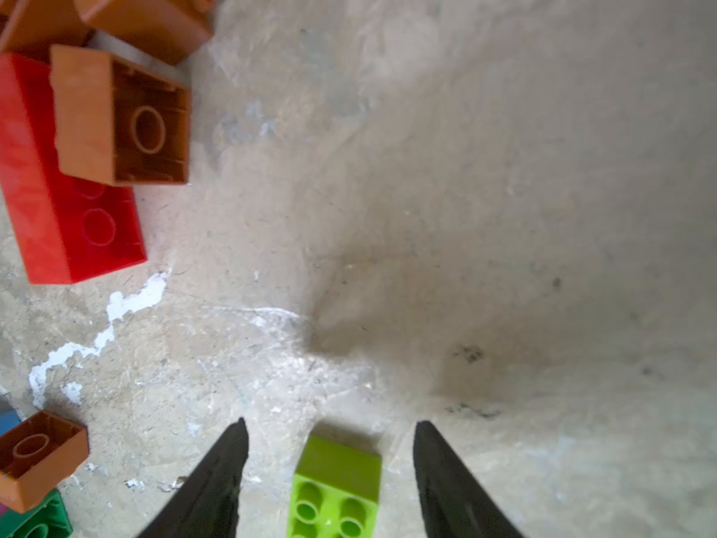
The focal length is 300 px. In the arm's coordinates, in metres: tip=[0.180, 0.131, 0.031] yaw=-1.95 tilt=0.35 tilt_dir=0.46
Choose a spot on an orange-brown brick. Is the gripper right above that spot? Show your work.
Orange-brown brick: at (118, 117)
Going straight down, the gripper lands at: (346, 391)
Offset right in the image ≈ -0.065 m
Offset up in the image ≈ 0.090 m
Image right, in the arm's axes = (cos(yaw), sin(yaw)) = (cos(-1.95), sin(-1.95)) = (-0.370, -0.929)
Image up, in the arm's axes = (-sin(yaw), cos(yaw)) = (0.929, -0.370)
Move = offset right * image right + offset up * image up = -0.065 * (-0.370, -0.929) + 0.090 * (0.929, -0.370) = (0.108, 0.027) m
New position = tip + move = (0.180, 0.131) + (0.108, 0.027) = (0.288, 0.158) m
Length of the move = sqrt(0.108^2 + 0.027^2) = 0.111 m
Lined up (within 0.02 m)? 0.111 >= 0.02, so no
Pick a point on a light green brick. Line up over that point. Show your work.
Light green brick: at (336, 484)
Going straight down, the gripper lands at: (346, 391)
Offset right in the image ≈ 0.001 m
Offset up in the image ≈ -0.026 m
Image right, in the arm's axes = (cos(yaw), sin(yaw)) = (cos(-1.95), sin(-1.95)) = (-0.370, -0.929)
Image up, in the arm's axes = (-sin(yaw), cos(yaw)) = (0.929, -0.370)
Move = offset right * image right + offset up * image up = 0.001 * (-0.370, -0.929) + (-0.026) * (0.929, -0.370) = (-0.025, 0.009) m
New position = tip + move = (0.180, 0.131) + (-0.025, 0.009) = (0.155, 0.140) m
Length of the move = sqrt((-0.025)^2 + 0.009^2) = 0.027 m
Already lined up (within 0.02 m)? 0.027 >= 0.02, so no
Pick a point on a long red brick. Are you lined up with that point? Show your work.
Long red brick: at (53, 177)
Going straight down, the gripper lands at: (346, 391)
Offset right in the image ≈ -0.088 m
Offset up in the image ≈ 0.073 m
Image right, in the arm's axes = (cos(yaw), sin(yaw)) = (cos(-1.95), sin(-1.95)) = (-0.370, -0.929)
Image up, in the arm's axes = (-sin(yaw), cos(yaw)) = (0.929, -0.370)
Move = offset right * image right + offset up * image up = -0.088 * (-0.370, -0.929) + 0.073 * (0.929, -0.370) = (0.100, 0.055) m
New position = tip + move = (0.180, 0.131) + (0.100, 0.055) = (0.280, 0.186) m
Length of the move = sqrt(0.100^2 + 0.055^2) = 0.114 m
Lined up (within 0.02 m)? 0.114 >= 0.02, so no
